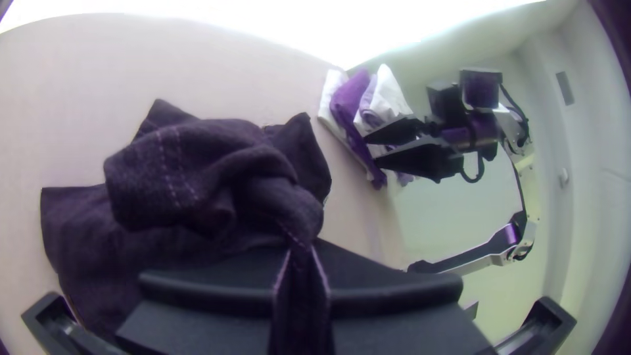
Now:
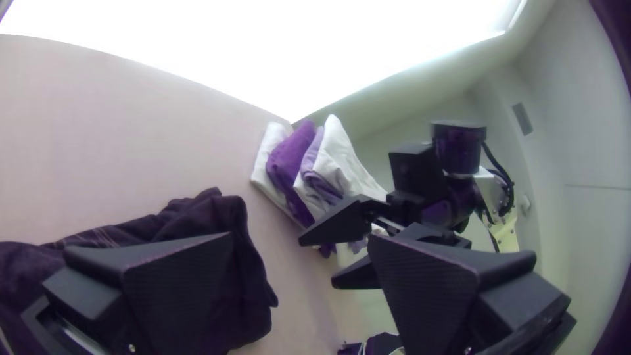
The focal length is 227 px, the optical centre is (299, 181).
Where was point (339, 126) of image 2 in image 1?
[390, 74]
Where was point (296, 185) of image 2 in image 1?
[355, 121]
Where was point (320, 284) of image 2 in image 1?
[371, 212]
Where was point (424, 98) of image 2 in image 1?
[471, 53]
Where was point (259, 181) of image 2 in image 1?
[324, 117]
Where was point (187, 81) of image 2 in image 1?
[258, 37]
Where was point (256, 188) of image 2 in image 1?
[322, 123]
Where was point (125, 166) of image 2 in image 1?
[222, 103]
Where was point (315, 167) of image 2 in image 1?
[371, 106]
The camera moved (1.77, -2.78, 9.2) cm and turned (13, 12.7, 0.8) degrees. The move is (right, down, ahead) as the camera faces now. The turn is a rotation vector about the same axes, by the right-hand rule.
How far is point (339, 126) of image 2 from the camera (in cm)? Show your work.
Match in image 1: (390, 74)
Lens distortion: too large to triangulate
Estimated depth ≈ 48.4 cm
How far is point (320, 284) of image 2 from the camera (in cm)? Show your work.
Match in image 1: (371, 212)
Lens distortion: too large to triangulate
Estimated depth ≈ 49.7 cm
